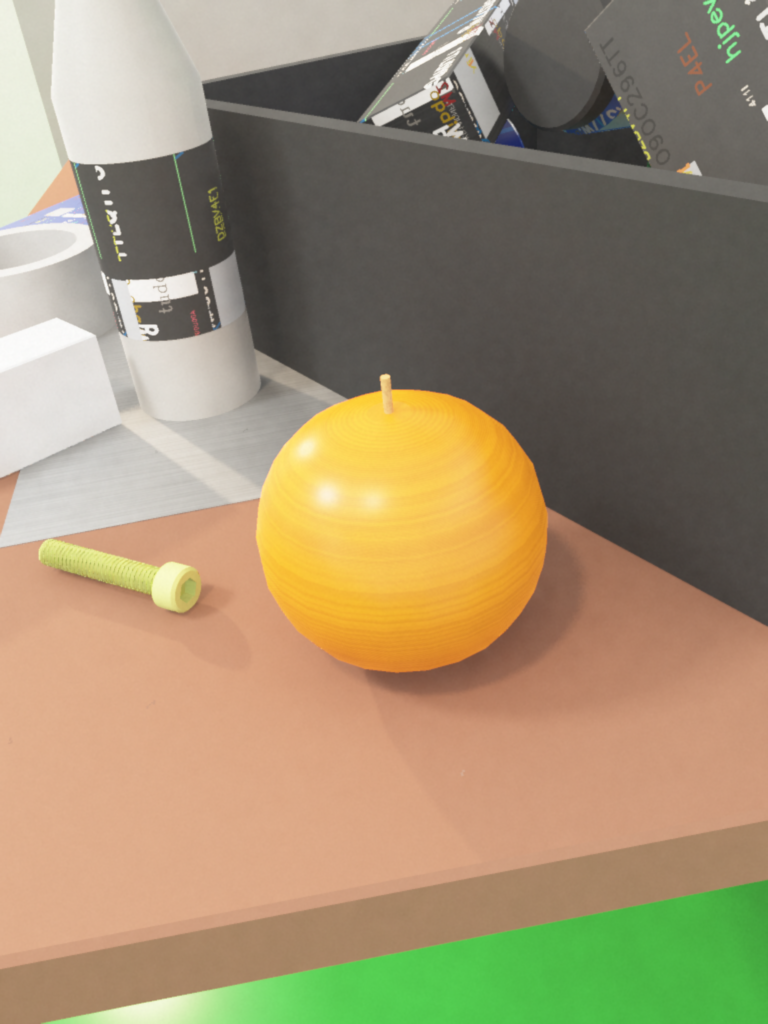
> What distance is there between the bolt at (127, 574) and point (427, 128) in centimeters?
Going straight from the bolt at (127, 574) to point (427, 128) covers 23.5 centimeters.
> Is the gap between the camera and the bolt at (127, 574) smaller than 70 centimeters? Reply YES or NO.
YES
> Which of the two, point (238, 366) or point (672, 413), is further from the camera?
Between point (238, 366) and point (672, 413), the one lying at greater depth is point (238, 366).
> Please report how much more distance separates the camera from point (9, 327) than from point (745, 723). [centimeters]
The depth gap between point (745, 723) and the farther point (9, 327) is 24.5 centimeters.
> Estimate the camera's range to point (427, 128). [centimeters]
The range from the camera to point (427, 128) is 38.3 centimeters.
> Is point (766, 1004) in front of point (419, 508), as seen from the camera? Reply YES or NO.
NO
